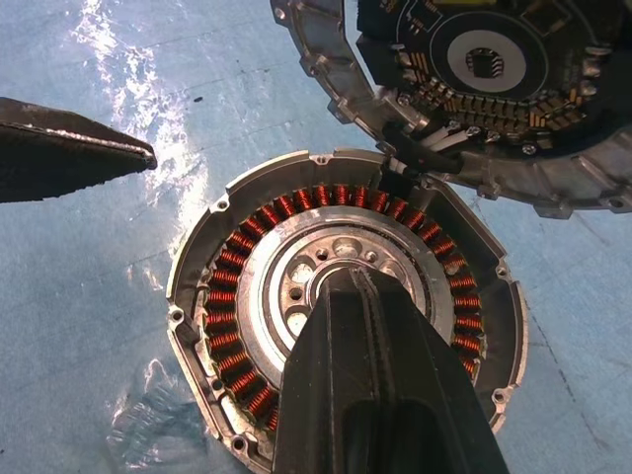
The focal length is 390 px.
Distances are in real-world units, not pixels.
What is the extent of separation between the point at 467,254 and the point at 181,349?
0.087 metres

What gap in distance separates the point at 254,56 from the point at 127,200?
97mm

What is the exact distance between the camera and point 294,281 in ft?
0.362

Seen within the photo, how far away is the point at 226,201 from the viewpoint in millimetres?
115

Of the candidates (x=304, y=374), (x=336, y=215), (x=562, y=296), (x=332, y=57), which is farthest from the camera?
(x=562, y=296)

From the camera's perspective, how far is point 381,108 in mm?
105

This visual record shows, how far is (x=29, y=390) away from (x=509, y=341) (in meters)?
0.140

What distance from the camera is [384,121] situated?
109 mm

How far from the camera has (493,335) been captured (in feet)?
0.360

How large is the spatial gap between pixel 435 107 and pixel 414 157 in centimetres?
2.0

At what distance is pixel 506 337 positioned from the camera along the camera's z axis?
0.107 m

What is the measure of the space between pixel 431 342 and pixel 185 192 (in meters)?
0.118

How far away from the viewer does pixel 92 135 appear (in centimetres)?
9.0

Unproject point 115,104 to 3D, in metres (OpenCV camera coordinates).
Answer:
(-0.087, -0.060, 0.172)

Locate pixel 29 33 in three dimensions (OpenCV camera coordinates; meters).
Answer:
(-0.137, -0.100, 0.187)

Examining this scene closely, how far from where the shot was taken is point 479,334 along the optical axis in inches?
4.38

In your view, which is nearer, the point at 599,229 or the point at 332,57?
the point at 332,57

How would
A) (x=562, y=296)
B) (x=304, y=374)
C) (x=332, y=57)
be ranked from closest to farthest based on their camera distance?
(x=304, y=374)
(x=332, y=57)
(x=562, y=296)

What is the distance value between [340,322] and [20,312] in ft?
0.376

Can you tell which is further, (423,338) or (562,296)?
(562,296)

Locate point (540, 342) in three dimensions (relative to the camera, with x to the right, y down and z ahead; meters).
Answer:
(0.083, 0.037, 0.140)

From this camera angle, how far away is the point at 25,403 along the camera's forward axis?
0.376 feet

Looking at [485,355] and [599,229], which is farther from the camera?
[599,229]
